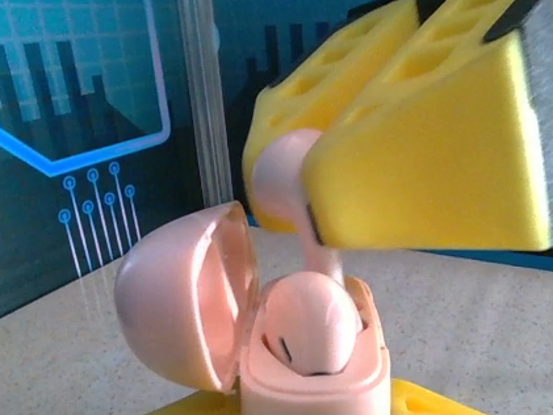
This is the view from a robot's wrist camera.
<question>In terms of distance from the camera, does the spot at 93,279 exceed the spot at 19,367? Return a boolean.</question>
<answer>true</answer>
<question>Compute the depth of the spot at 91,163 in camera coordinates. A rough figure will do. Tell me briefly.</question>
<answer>About 70 cm from the camera.</answer>
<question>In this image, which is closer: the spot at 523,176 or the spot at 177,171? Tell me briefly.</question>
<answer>Going with the spot at 523,176.</answer>
